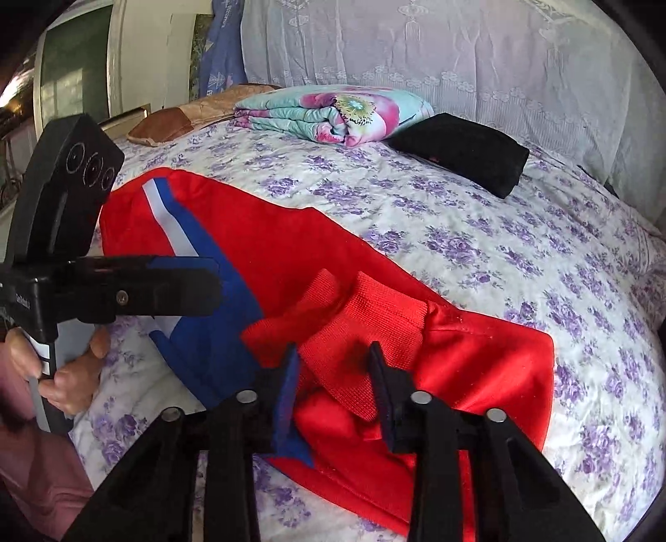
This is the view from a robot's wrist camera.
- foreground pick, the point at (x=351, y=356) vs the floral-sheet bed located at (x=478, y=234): The point at (x=351, y=356)
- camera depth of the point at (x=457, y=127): 17.8 inches
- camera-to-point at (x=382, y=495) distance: 3.5 inches
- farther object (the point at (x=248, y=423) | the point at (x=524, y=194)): The point at (x=524, y=194)
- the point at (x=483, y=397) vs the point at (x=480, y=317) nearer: The point at (x=483, y=397)
